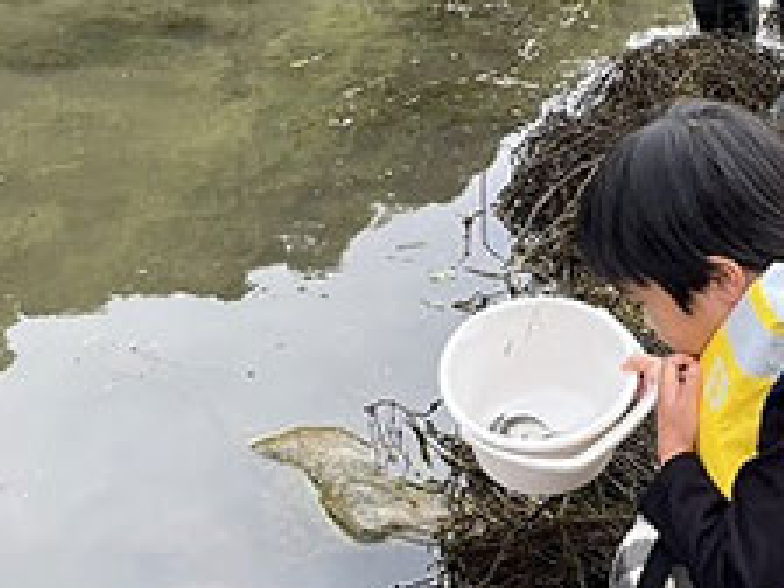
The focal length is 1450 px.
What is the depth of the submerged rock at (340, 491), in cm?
281.8
